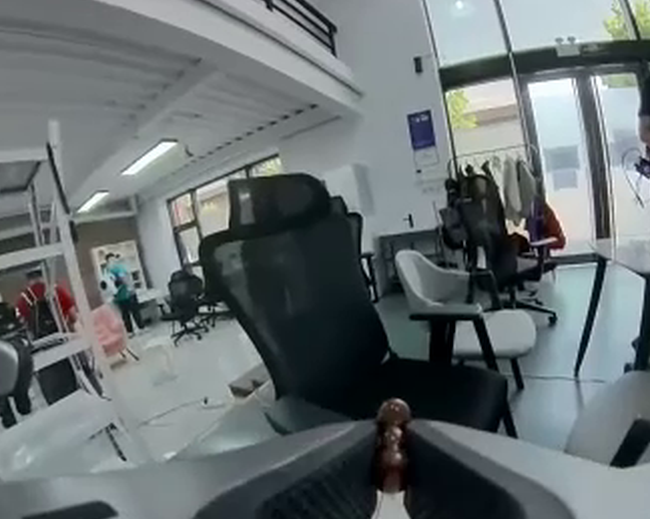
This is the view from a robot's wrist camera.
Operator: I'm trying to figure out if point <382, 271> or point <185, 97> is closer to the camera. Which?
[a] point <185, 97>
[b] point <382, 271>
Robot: [a] point <185, 97>
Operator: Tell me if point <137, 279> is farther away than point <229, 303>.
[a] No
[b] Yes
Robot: [b] Yes
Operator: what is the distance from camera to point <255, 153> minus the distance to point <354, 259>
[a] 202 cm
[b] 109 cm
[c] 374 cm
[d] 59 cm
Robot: [c] 374 cm
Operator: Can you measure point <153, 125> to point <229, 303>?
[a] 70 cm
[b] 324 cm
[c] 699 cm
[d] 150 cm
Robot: [b] 324 cm
